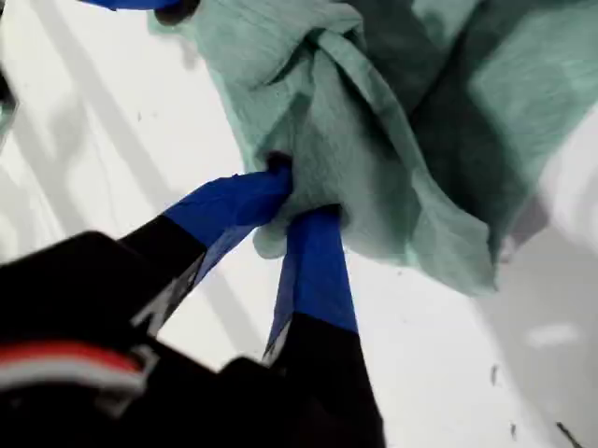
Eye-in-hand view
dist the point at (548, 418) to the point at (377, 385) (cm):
10
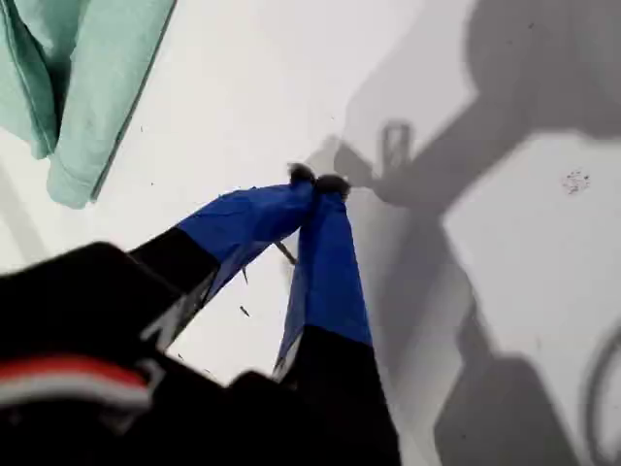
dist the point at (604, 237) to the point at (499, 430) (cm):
7
